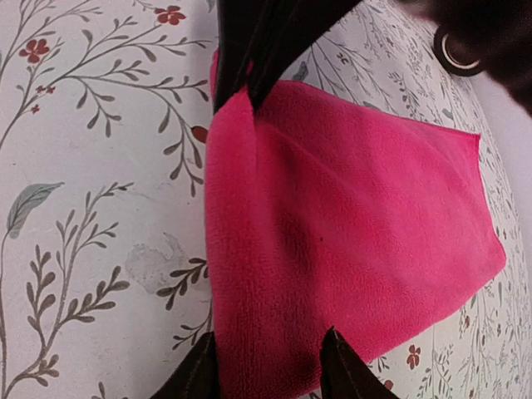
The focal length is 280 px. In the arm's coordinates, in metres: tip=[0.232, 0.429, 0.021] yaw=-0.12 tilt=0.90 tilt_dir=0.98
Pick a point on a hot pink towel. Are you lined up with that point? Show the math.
Hot pink towel: pixel (350, 219)
Going straight down, the gripper lands at: (269, 341)
Error right in the picture: about 0.050 m
Error up in the picture: about 0.053 m
Picture right, in the arm's axes = (cos(yaw), sin(yaw)) = (cos(-0.12), sin(-0.12)) = (0.993, -0.120)
Picture up, in the arm's axes = (-sin(yaw), cos(yaw)) = (0.120, 0.993)
Move = error right * picture right + error up * picture up = 0.050 * (0.993, -0.120) + 0.053 * (0.120, 0.993) = (0.056, 0.047) m
New position = tip + move = (0.232, 0.429) + (0.056, 0.047) = (0.288, 0.476) m
Length of the move = sqrt(0.056^2 + 0.047^2) = 0.073 m
Lined up (within 0.02 m)? 0.073 >= 0.02, so no
